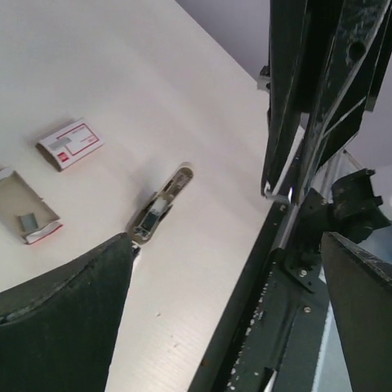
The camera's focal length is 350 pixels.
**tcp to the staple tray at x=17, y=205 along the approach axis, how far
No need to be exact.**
13 cm

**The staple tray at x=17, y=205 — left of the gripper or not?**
yes

